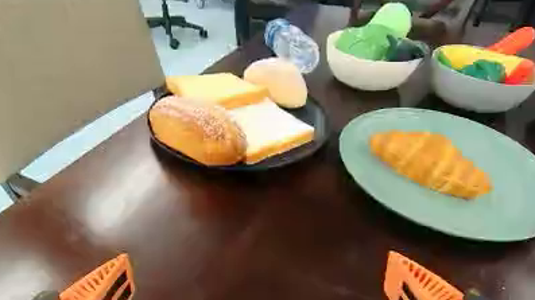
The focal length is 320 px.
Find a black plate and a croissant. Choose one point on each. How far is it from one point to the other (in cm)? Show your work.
Black plate: pixel (317, 128), depth ~ 46.5 cm
Croissant: pixel (431, 160), depth ~ 37.2 cm
Offset in the image plane ~ 12.9 cm
Depth offset = 46.5 - 37.2 = 9.3 cm
Straight-line distance = sqrt(offset in the image plane**2 + depth offset**2) = sqrt(12.9**2 + 9.3**2) = 15.9 cm
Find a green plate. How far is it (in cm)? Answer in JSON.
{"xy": [518, 213], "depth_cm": 35.5}
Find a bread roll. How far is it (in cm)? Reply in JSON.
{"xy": [198, 131], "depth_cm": 35.2}
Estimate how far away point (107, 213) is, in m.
0.338
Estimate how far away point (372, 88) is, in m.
0.563
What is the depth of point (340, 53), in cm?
54.2
